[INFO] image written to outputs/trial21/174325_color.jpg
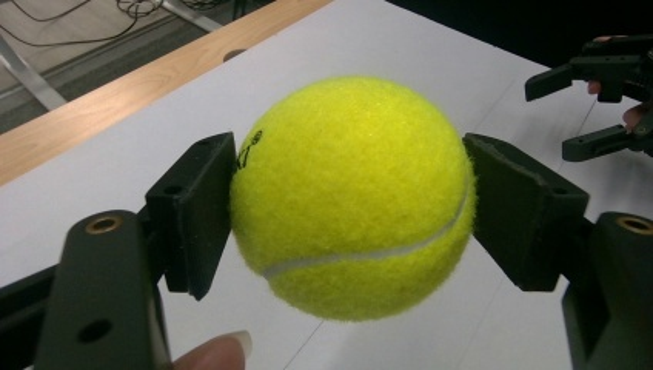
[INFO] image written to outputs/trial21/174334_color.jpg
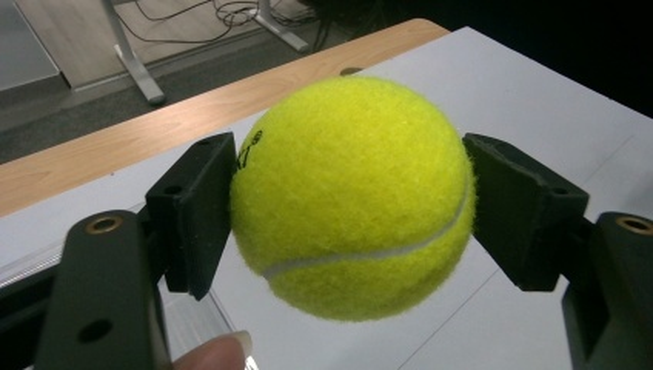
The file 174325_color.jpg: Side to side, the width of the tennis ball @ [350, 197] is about 2.7 inches.
